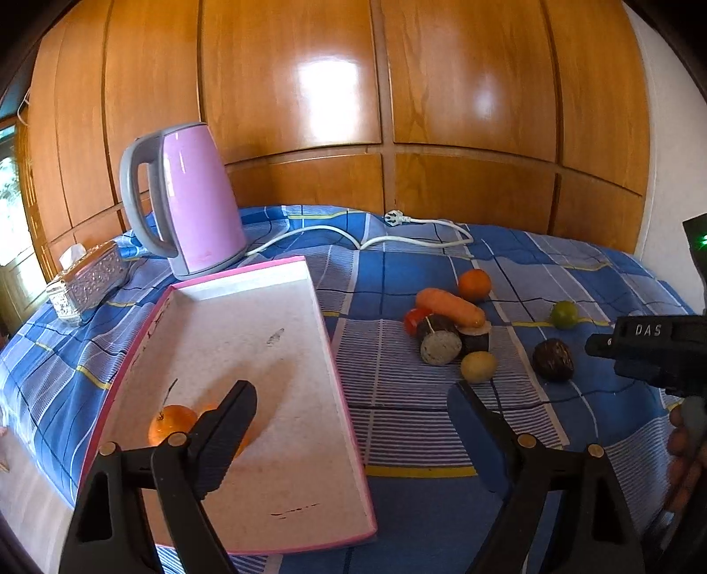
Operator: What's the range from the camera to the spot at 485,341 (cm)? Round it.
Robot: 20 centimetres
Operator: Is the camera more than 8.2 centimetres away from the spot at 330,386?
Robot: Yes
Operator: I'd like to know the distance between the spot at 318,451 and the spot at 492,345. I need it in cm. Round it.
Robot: 18 centimetres
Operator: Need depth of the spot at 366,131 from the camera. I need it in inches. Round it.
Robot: 17 inches
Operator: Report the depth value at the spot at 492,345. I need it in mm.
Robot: 224 millimetres
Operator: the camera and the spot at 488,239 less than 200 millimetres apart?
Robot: No
